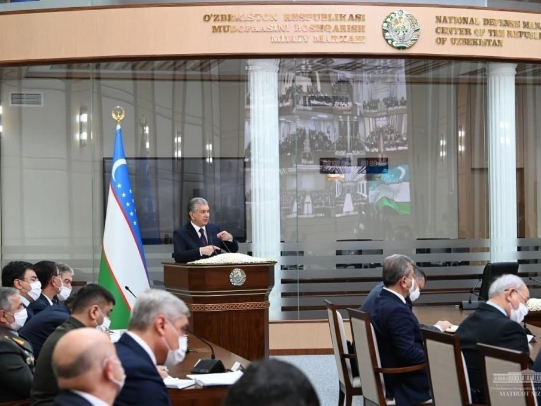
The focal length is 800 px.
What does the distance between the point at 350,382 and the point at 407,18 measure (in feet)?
15.3

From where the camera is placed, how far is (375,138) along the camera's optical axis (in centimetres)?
988

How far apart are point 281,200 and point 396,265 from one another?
4.37 metres

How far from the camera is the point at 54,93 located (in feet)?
30.4

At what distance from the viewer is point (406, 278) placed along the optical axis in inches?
200

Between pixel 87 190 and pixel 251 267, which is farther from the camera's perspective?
pixel 87 190

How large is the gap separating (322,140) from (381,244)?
4.72 feet

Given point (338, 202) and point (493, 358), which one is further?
point (338, 202)

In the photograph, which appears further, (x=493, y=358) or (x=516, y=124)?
(x=516, y=124)

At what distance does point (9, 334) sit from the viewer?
169 inches

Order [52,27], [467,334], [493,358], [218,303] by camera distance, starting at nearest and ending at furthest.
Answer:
[493,358], [467,334], [218,303], [52,27]

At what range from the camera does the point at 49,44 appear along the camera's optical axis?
28.1 ft

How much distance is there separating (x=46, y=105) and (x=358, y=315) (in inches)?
225

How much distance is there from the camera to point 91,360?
2.33m

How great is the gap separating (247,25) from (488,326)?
17.1 feet

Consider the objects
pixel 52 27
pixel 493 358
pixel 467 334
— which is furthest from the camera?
pixel 52 27

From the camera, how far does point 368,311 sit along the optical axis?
5.33 meters

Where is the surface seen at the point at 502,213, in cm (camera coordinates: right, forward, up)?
(279, 958, -13)

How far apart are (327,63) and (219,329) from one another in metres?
4.33

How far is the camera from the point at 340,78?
9.60 metres

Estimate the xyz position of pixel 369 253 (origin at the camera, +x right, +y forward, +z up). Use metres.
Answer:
(1.18, 9.51, -0.60)

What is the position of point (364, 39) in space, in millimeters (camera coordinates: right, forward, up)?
(1028, 8695, 1786)

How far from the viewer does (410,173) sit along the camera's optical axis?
10227mm
